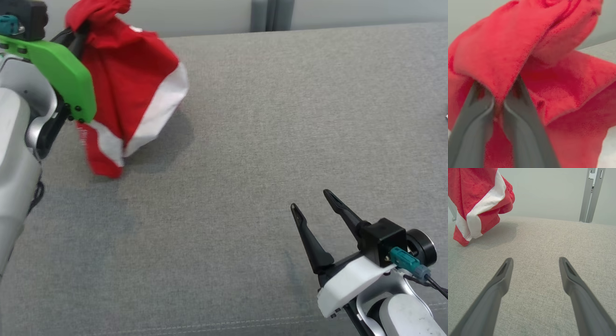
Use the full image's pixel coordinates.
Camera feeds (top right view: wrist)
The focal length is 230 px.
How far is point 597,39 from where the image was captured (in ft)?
2.73

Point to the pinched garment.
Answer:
(548, 85)

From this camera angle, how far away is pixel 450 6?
54.5 centimetres

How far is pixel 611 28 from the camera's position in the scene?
32.70 inches

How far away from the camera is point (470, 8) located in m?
0.57
